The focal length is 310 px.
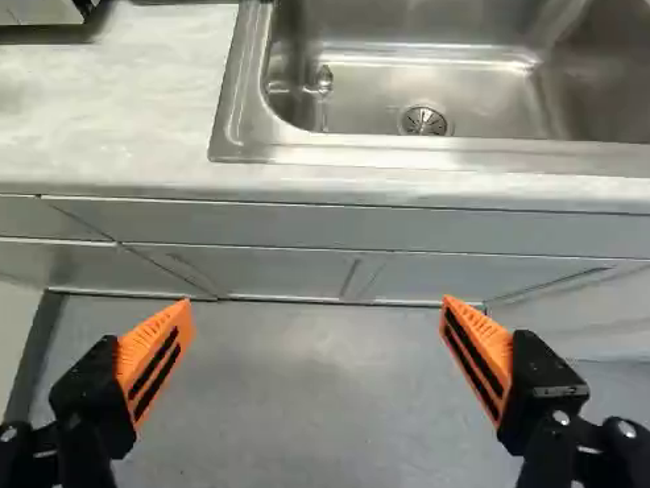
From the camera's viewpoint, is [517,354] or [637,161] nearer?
[517,354]

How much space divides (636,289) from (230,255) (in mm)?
787

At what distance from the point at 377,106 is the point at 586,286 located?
63.4 centimetres

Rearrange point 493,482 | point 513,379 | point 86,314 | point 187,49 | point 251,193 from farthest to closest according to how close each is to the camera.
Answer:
point 86,314 > point 493,482 > point 187,49 > point 251,193 > point 513,379

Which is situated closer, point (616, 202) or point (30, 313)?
point (616, 202)

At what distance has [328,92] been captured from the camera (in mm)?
625

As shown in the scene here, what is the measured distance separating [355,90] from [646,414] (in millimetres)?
1388

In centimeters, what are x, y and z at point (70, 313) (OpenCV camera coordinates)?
(-88.4, 24.2, 107.4)

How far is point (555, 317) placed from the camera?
0.832m

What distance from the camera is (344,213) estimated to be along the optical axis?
364 mm

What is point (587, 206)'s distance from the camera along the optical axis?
340 millimetres

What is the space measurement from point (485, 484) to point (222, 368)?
2.873ft

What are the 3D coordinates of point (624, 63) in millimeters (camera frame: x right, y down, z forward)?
(460, -276, 478)

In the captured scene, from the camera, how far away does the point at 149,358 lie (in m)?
0.135

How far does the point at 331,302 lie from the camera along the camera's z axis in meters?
1.104

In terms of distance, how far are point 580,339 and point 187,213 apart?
0.887m

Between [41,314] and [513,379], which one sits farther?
[41,314]

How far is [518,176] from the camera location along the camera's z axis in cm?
33.1

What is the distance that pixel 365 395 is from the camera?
1037 mm

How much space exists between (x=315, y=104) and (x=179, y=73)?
0.972 ft

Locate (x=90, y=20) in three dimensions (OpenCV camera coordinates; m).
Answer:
(-0.317, -0.302, 0.402)

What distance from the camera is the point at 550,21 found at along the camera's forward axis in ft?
1.930

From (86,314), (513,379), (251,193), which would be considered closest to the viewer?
(513,379)
